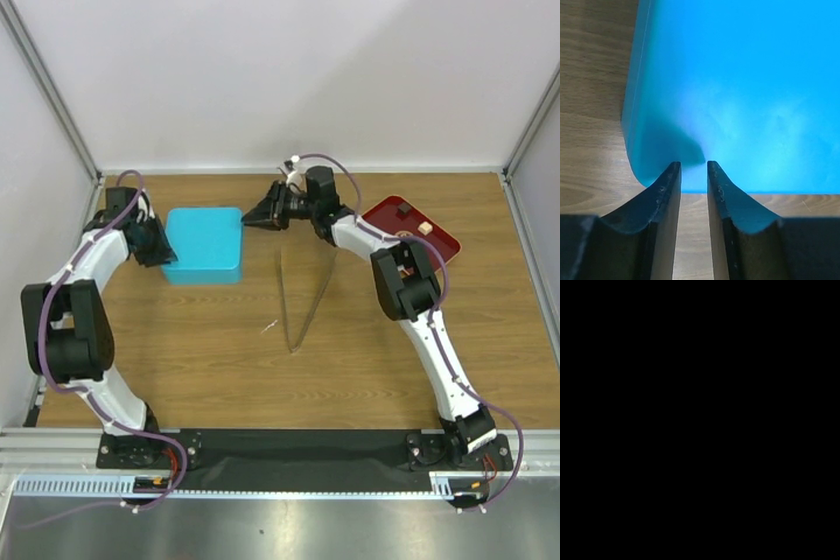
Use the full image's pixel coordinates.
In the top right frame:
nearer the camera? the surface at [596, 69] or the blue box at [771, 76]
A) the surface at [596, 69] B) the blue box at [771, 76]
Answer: B
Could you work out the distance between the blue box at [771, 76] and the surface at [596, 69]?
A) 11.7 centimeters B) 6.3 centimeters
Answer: A
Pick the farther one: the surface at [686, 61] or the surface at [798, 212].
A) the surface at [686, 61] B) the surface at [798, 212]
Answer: B
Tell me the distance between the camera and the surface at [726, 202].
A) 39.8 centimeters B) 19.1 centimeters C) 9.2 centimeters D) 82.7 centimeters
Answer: C
